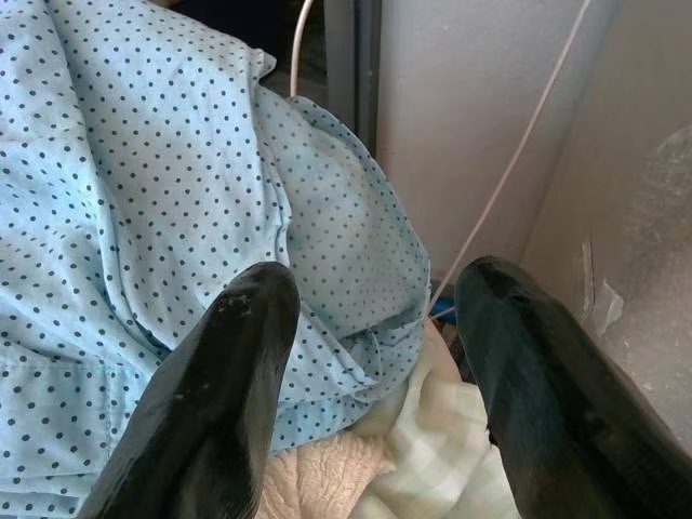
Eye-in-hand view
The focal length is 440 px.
Seen from the camera, of the spot at x=213, y=306 and the spot at x=177, y=216 the further one is the spot at x=177, y=216.
The distance from the camera to the spot at x=477, y=318 comes out to 9.3 centimeters.
The direct distance between the spot at x=177, y=216 and the spot at x=213, y=306 works out to 10.1 centimeters.
Of the pair the spot at x=430, y=389 and the spot at x=67, y=340, the one farther out is the spot at x=430, y=389.
The distance from the camera to the spot at x=344, y=328 is 19.3 centimeters.
